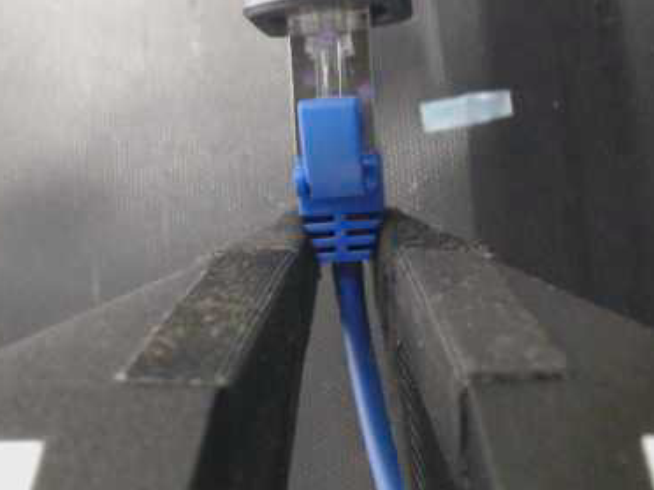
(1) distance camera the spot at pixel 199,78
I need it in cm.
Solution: 23.7 cm
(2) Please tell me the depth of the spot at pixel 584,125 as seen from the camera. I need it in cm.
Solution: 21.7 cm
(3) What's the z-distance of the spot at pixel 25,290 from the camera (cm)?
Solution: 23.7 cm
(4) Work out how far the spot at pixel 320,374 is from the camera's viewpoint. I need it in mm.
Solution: 220 mm
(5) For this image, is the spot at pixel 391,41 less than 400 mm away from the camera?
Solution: yes
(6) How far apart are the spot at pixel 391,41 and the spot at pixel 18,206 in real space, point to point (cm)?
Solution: 8.5 cm
